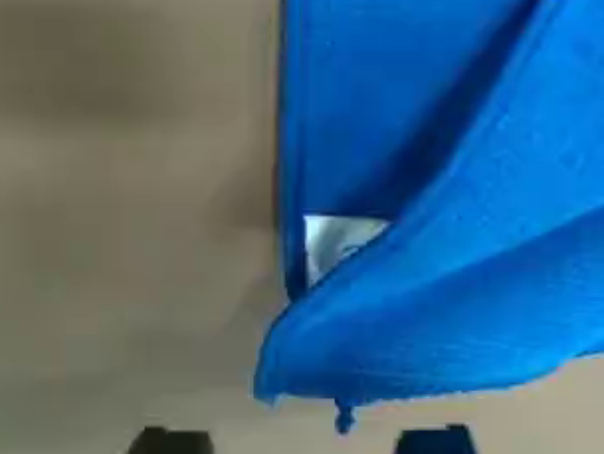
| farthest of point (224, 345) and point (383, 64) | Point (224, 345). |
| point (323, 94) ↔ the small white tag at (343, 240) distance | 3.9 centimeters. |
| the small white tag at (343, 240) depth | 20.0 centimeters. |
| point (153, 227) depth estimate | 19.7 centimeters. |
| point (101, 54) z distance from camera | 17.7 centimeters. |
